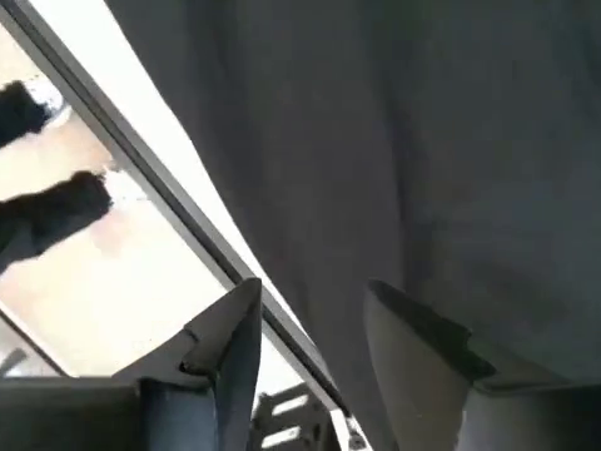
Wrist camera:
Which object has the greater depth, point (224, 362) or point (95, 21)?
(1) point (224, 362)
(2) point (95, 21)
2
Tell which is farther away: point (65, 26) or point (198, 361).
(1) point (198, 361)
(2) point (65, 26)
2
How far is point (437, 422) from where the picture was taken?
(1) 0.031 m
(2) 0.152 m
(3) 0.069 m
3
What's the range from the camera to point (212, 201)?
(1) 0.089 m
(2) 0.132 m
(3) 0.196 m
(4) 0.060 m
3
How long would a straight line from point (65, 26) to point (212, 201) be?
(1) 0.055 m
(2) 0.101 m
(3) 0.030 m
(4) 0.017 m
2
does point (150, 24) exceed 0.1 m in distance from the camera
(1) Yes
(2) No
1
